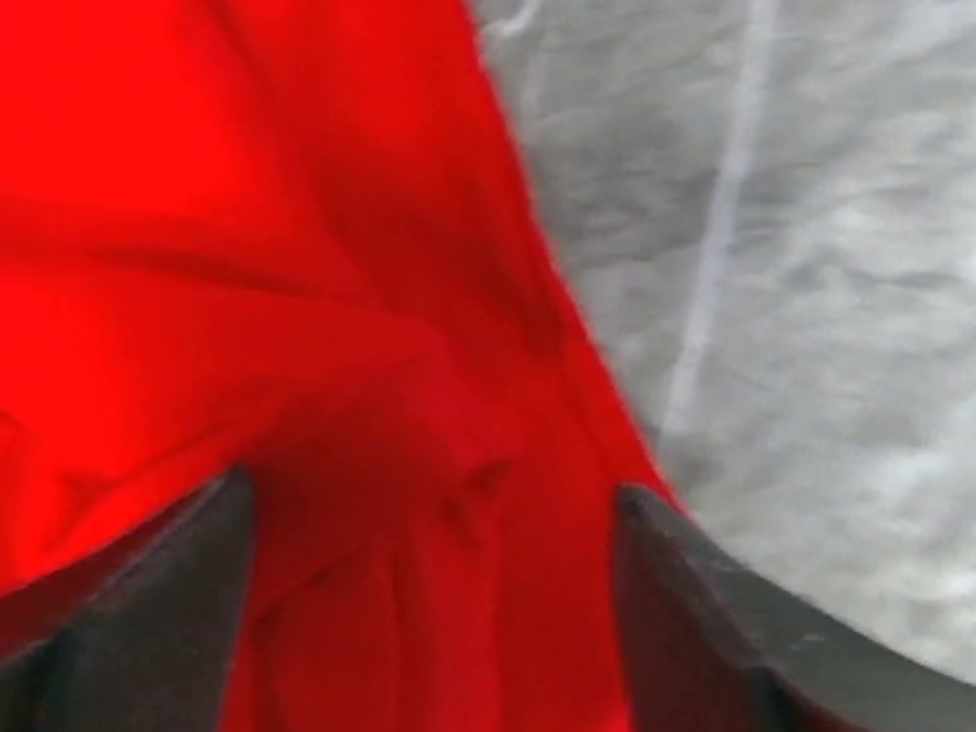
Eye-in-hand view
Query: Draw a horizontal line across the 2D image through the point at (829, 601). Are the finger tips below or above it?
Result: Above
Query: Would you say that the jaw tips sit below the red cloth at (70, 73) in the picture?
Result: Yes
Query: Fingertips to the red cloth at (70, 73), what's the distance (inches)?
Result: Around 3.3 inches
